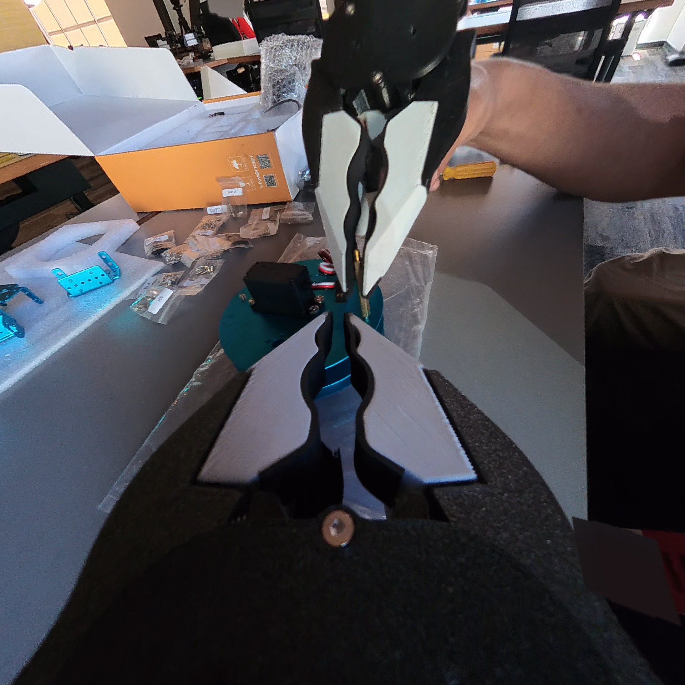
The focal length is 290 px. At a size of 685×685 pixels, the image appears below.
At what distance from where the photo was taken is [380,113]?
17.0cm

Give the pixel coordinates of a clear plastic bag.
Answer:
(411, 267)

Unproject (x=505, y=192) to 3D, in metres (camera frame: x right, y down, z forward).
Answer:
(0.206, -0.189, 0.363)

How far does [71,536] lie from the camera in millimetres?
171

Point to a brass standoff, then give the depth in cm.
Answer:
(365, 305), 18.3 cm

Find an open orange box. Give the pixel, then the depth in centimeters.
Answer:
[178,174], 41.9 centimeters

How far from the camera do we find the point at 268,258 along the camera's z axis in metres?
0.338

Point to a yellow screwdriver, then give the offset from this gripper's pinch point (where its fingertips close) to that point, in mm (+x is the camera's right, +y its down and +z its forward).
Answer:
[471,170], offset (176, -220, 240)

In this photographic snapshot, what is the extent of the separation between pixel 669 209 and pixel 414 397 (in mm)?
2339

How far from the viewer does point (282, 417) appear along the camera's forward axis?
0.078 metres

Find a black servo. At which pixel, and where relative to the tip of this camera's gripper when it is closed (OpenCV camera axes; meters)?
(278,285), offset (-0.041, -0.022, 0.030)

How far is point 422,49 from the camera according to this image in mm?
142

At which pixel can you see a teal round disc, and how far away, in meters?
(252, 333), 0.198 meters

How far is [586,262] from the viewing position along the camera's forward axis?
1.323 meters

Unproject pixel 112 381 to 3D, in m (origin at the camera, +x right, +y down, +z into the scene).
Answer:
(-0.197, 0.034, 0.246)

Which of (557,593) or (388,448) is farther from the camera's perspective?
(388,448)

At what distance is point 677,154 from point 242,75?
11.346 feet

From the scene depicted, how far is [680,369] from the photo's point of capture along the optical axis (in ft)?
1.007

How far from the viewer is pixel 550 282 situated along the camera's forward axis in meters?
0.253

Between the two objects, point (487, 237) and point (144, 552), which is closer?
point (144, 552)

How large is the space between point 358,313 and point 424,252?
0.152m

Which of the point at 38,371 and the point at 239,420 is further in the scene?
the point at 38,371

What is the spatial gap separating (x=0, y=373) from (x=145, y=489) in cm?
34.1
